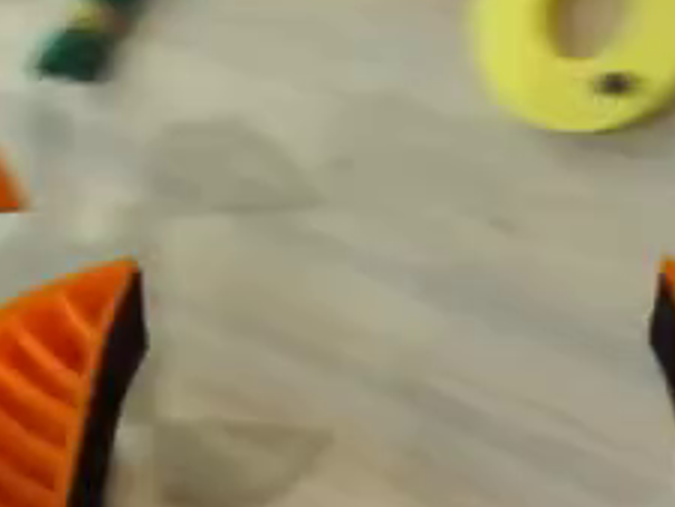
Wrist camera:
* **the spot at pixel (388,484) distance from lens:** 0.471 meters
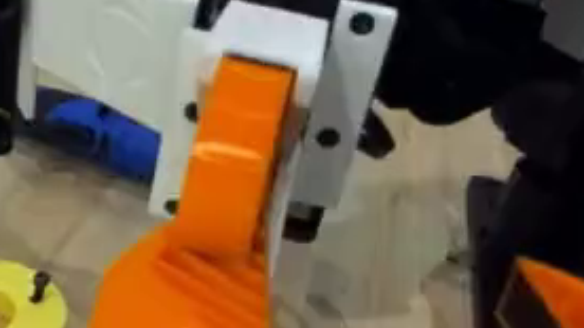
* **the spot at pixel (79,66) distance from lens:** 0.322 meters
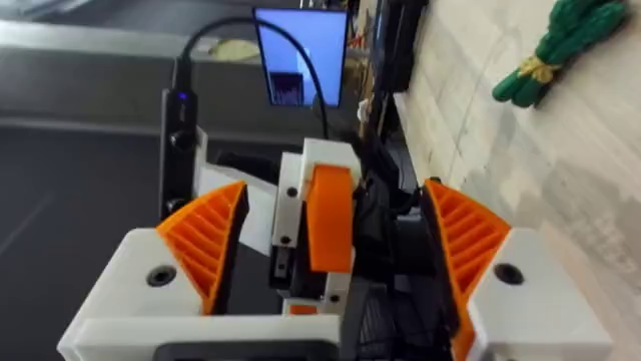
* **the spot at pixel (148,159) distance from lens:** 3.377 meters
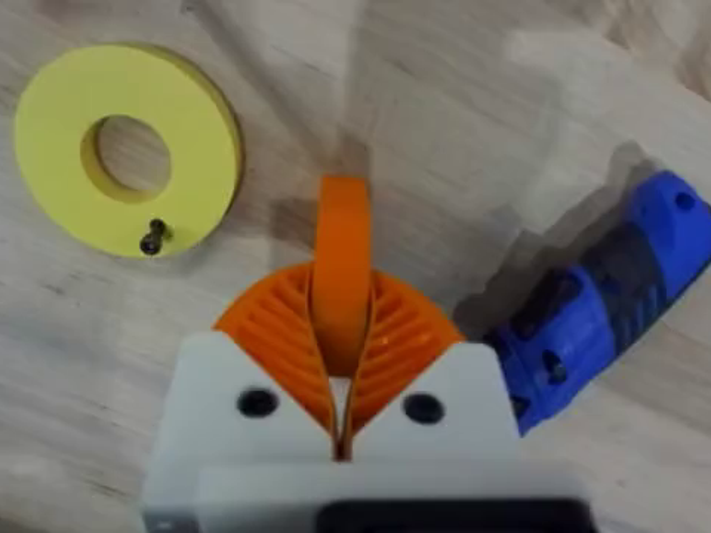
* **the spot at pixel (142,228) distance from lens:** 0.230 meters
